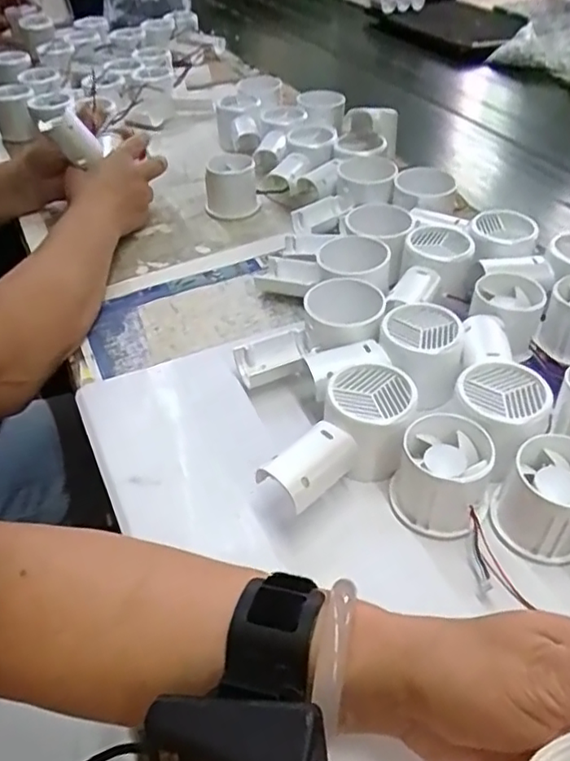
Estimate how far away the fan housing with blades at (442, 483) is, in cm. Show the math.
Edge pixels: (462, 415), (425, 535)
Actual size ≈ 7.5 cm
Size in pixels = sqrt((462 - 425)^2 + (535 - 415)^2) = 126 px
Focal length ≈ 610 px
Depth = focal length * actual size / size in pixels = 610 * 7.5 / 126 = 36.3 cm
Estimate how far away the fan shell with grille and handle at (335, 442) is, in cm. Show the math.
Edge pixels: (404, 373), (294, 511)
Actual size ≈ 11.0 cm
Size in pixels = sqrt((404 - 294)^2 + (511 - 373)^2) = 176 px
Depth = focal length * actual size / size in pixels = 610 * 11.0 / 176 = 38.1 cm
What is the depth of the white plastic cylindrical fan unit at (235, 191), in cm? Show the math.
Edge pixels: (231, 153), (231, 220)
Actual size ≈ 7.2 cm
Size in pixels = 220 - 153 = 67 px
Depth = focal length * actual size / size in pixels = 610 * 7.2 / 67 = 65.6 cm
